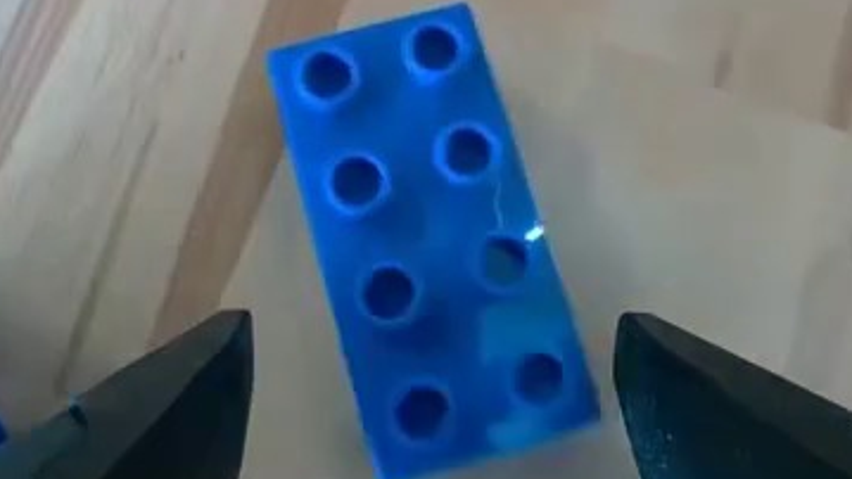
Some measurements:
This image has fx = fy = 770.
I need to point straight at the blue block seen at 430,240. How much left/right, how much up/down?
0.3 cm left, 1.6 cm up

